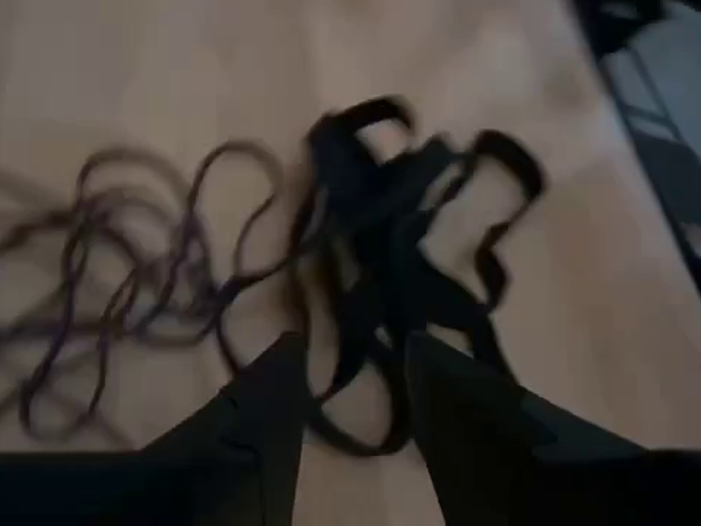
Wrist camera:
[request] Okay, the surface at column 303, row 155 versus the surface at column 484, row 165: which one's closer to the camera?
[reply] surface at column 303, row 155
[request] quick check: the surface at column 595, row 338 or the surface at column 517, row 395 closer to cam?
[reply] surface at column 517, row 395
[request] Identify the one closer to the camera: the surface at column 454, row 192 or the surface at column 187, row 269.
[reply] surface at column 187, row 269
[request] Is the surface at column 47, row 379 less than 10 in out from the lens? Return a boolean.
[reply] True
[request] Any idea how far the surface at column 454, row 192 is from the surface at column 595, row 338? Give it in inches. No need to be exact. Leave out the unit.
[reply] 4
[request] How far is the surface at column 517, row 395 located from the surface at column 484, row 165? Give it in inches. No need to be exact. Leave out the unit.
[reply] 8
